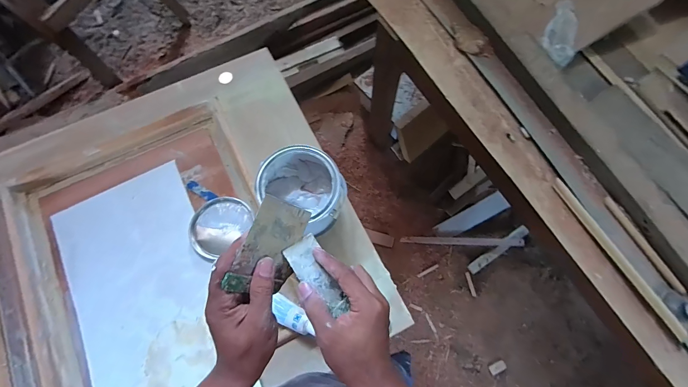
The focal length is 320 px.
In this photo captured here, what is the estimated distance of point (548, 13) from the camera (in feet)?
2.564

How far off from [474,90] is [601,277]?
49.7 cm

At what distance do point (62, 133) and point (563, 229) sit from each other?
1198 mm

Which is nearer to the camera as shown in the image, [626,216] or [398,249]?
[626,216]

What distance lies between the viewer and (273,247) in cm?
35.6

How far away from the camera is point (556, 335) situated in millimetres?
1388

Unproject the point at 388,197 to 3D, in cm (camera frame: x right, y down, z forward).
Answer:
(21.2, 2.0, 150.1)

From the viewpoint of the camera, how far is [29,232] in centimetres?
71.2

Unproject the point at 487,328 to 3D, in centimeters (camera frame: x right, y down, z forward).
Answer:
(63.1, 59.2, 139.5)

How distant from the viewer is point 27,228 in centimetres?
71.6

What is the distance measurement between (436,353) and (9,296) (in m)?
1.393

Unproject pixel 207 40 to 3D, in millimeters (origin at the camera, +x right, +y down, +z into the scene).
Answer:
(-791, -884, 1832)

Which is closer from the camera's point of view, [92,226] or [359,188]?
[92,226]

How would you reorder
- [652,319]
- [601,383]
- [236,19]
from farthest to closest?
[236,19] → [601,383] → [652,319]

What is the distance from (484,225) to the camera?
1.467m

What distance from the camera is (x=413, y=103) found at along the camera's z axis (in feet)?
4.452

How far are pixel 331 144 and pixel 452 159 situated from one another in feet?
2.020

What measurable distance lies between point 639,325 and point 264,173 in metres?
0.797

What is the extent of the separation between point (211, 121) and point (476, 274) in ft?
4.090

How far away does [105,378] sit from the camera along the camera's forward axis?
62.8 cm

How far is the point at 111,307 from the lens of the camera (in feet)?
2.191

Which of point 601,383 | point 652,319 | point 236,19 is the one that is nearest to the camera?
point 652,319
